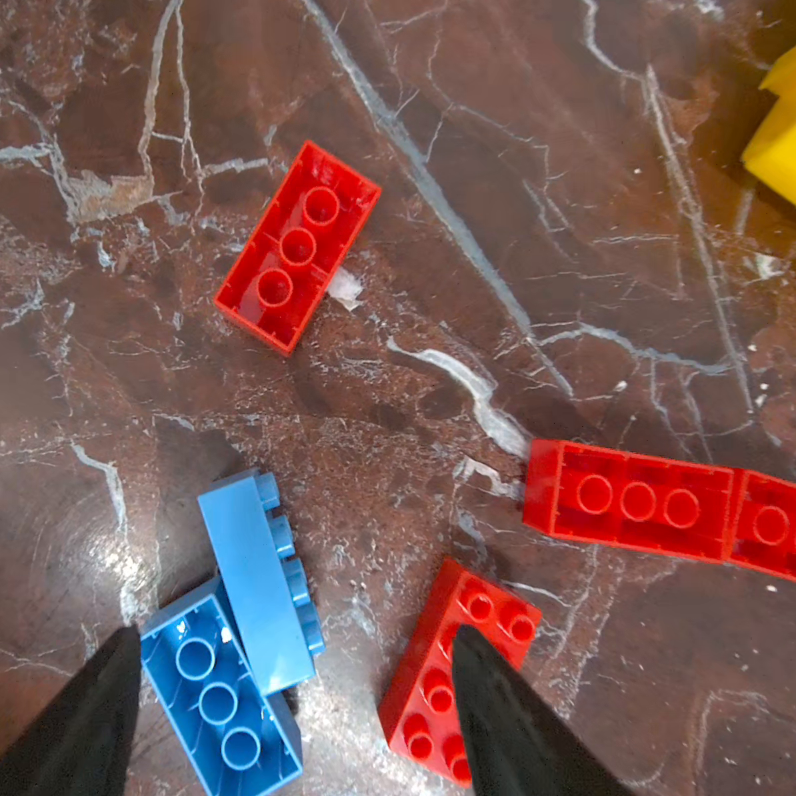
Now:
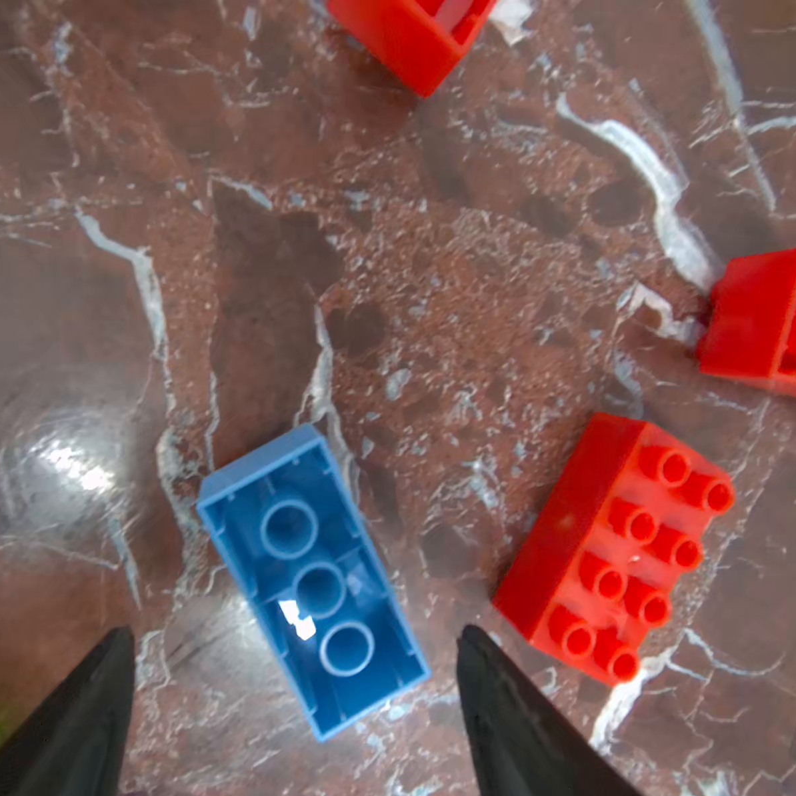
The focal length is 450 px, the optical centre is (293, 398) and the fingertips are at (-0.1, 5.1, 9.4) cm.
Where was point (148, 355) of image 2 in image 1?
[114, 530]
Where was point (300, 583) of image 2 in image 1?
[204, 698]
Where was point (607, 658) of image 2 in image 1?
[448, 762]
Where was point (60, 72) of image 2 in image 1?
[63, 362]
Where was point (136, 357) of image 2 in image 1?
[107, 533]
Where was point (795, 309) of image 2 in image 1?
[560, 485]
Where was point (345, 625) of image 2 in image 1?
[238, 730]
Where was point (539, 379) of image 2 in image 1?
[397, 532]
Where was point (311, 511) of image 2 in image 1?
[210, 645]
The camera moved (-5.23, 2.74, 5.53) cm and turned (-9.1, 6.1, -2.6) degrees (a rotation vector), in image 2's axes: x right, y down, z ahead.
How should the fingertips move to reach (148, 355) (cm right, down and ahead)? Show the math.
Same point in image 1: (114, 530)
Lens distortion: small, but non-square pixels can throw off triangulation
Estimated depth: about 11.6 cm
Right of the camera = (x - centre x) * depth / focal length = (148 - 293) * 11.6 / 450 = -3.7 cm
Down from the camera = (y - centre y) * depth / focal length = (355 - 398) * 11.6 / 450 = -1.1 cm
From the fingertips = (right, down, depth) - fingertips = (-3.7, -1.1, 11.6) - (-0.1, 5.1, 9.4) = (-3.6, -6.2, 2.2) cm
Is that point where the fingertips would close? no
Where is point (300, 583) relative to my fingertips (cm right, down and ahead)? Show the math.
Same point in image 1: (204, 698)
Lens distortion: small
Corrected for the turn = (204, 698) rotated by (9.1, -6.1, 2.6) degrees = (152, 605)
Shift in x = 152 - 300 = -148 px
Pixels from centre = 152 - 293 = -141 px
Depth = (focal length * move right - pixels from centre * move ahead) / shift = (450 * (-5.23) - (-141) * 5.53) / (-148) = (-2353.5 - (-779.73)) / (-148) = -1573.77 / (-148) = 10.6 cm
Right of the camera: about 0.2 cm
Down from the camera: about 4.1 cm
From the fingertips = (right, down, depth) - fingertips = (0.2, 4.1, 10.6) - (-0.1, 5.1, 9.4) = (0.3, -1.0, 1.2) cm
Is that point where the fingertips would close? no
